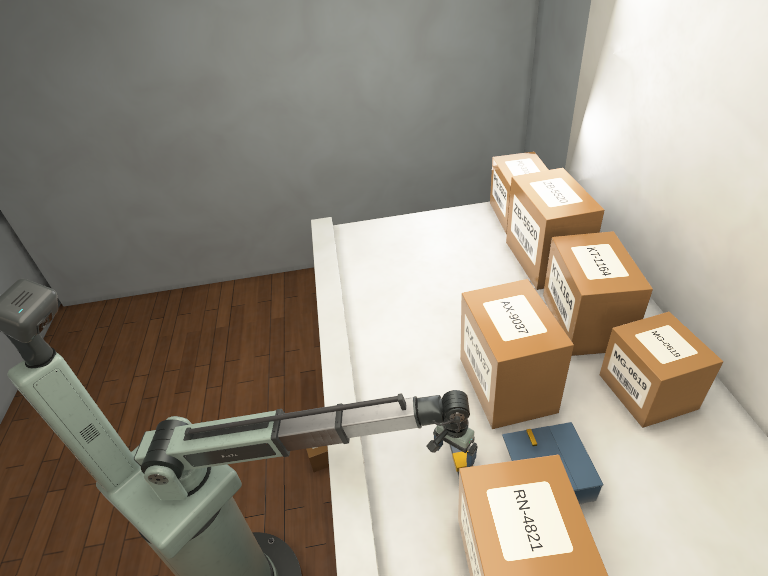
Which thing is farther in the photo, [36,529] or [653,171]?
[36,529]

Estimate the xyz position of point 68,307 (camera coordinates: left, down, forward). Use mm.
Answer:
(2213, 137, 3635)

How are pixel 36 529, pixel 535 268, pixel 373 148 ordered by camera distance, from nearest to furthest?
1. pixel 535 268
2. pixel 36 529
3. pixel 373 148

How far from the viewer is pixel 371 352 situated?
1877mm

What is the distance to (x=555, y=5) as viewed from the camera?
265.5cm

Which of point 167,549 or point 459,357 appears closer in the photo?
point 167,549

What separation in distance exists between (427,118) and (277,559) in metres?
2.493

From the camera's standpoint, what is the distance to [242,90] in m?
2.903

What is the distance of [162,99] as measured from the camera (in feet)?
9.419

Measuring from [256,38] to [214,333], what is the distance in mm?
1755

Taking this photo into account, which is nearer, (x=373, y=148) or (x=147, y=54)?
(x=147, y=54)

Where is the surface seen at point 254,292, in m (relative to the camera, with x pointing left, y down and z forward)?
(0.897, 0.031, 3.589)

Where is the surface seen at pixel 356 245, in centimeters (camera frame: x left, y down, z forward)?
(12.7, -19.6, 239.4)

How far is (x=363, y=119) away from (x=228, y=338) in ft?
5.211

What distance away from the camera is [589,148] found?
2257 mm

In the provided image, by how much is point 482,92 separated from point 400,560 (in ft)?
8.684

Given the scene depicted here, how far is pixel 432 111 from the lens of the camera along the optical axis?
10.309 ft

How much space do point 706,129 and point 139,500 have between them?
2.003 metres

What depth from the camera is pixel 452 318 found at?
6.481 feet

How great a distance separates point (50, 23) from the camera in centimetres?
256.8

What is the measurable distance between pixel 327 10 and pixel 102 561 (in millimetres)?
2842

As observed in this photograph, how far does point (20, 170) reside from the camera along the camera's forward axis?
3003mm

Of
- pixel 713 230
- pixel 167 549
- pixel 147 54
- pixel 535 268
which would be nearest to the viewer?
pixel 167 549
